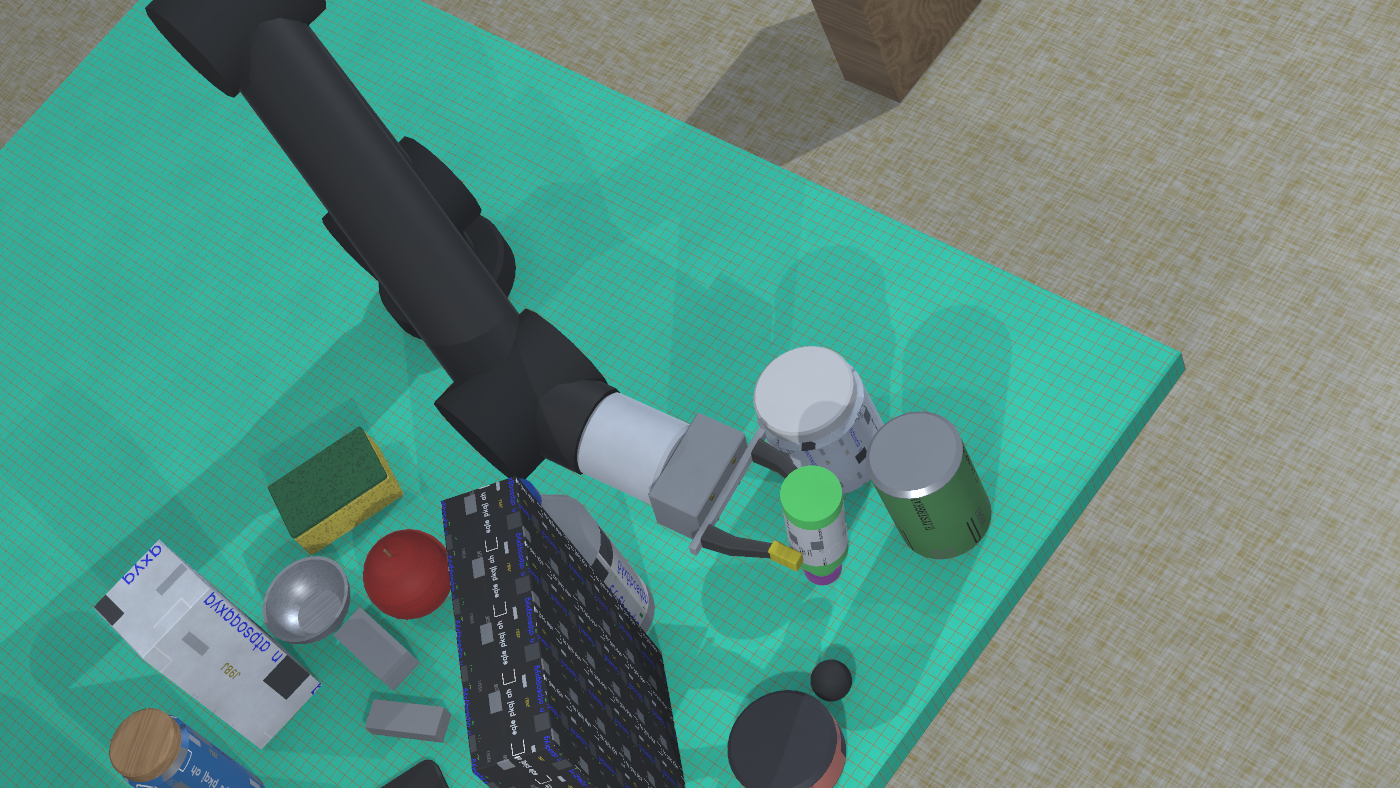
Q: At what distance from the camera does the sponge located at column 335, row 491 appear?
A) 6.0 feet B) 3.3 feet
A: A
Q: Depth reading at the box located at column 550, row 656?
A) 3.0 feet B) 4.6 feet C) 1.3 feet D) 2.0 feet
A: B
Q: So how far away from us is the surface at column 885, row 494 in this picture?
A) 5.2 feet B) 8.9 feet C) 15.2 feet
A: A
Q: Estimate how far from the lens the surface at column 124, row 539 is.
A) 4.2 feet B) 6.4 feet
A: B
Q: Estimate, in the real 3D scene, the distance from the bowl located at column 307, row 600 to the can located at column 786, row 743.
A) 1.6 feet B) 0.2 feet C) 0.8 feet D) 0.4 feet
A: A
Q: What depth would a depth sensor at the camera report for the can located at column 786, row 743?
A) 10.8 feet B) 5.2 feet
A: B
Q: Going by depth from the camera, is the bowl located at column 307, row 600 the nearer one relative to the surface at column 150, row 27?
A) Yes B) No
A: A
